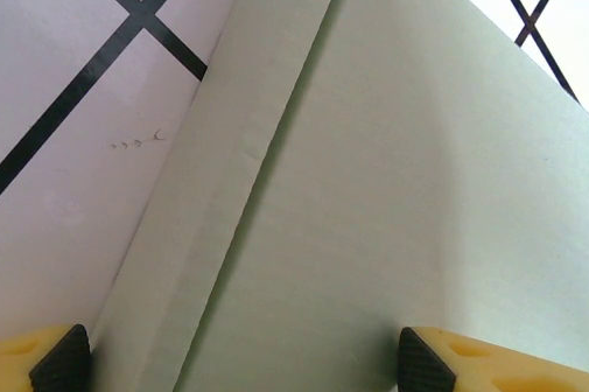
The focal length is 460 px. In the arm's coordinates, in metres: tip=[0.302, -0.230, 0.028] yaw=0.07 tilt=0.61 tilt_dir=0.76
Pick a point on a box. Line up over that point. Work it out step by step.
Box: at (353, 189)
Going straight down, the gripper lands at: (242, 348)
Gap right in the picture ≈ 0.015 m
Gap up in the picture ≈ 0.033 m
Picture right, in the arm's axes = (cos(yaw), sin(yaw)) = (cos(0.07), sin(0.07)) = (0.998, 0.070)
Picture up, in the arm's axes = (-sin(yaw), cos(yaw)) = (-0.070, 0.998)
Move = gap right · picture right + gap up · picture up = 0.015 · (0.998, 0.070) + 0.033 · (-0.070, 0.998) = (0.013, 0.034) m
Target = tip + move = (0.302, -0.230) + (0.013, 0.034) = (0.315, -0.196) m
Distance to move = √(0.013² + 0.034²) = 0.036 m
Already lined up (within 0.02 m)? 0.036 ≥ 0.02, so no
